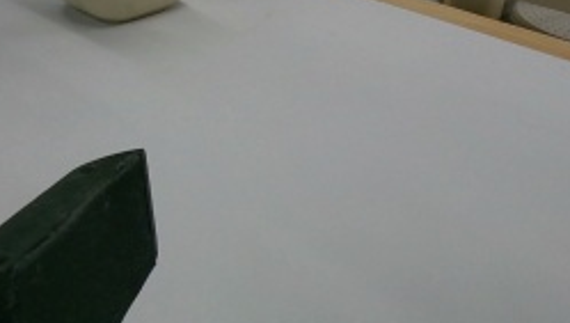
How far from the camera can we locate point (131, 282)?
0.086 metres

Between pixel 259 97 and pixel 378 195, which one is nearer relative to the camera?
pixel 378 195

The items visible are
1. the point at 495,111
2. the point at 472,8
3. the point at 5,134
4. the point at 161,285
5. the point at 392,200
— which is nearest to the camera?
the point at 161,285

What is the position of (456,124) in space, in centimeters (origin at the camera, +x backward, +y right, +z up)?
(-28.4, 10.2, 2.2)

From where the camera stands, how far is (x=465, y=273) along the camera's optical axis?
0.198m

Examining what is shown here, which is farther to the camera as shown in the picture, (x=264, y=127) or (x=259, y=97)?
(x=259, y=97)

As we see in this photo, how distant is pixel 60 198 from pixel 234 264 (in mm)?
133

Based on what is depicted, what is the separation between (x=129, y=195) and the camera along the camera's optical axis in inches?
3.29

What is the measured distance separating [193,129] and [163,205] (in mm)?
61

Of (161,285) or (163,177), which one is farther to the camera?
(163,177)

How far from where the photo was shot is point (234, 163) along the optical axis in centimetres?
25.5

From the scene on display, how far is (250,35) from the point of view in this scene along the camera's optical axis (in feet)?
1.243

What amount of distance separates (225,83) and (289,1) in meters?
0.159

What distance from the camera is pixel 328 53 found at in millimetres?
358

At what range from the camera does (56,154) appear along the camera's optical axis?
0.260m

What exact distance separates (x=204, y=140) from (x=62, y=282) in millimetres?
204

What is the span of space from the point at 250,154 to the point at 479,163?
0.121m

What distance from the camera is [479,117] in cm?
29.1

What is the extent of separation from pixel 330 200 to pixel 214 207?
53mm

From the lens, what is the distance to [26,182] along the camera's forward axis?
0.243 meters

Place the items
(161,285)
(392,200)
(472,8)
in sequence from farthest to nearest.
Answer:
1. (472,8)
2. (392,200)
3. (161,285)

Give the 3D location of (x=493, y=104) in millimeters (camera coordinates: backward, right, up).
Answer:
(-304, 133, 36)

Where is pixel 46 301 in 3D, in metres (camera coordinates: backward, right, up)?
(-0.066, -0.029, -0.017)
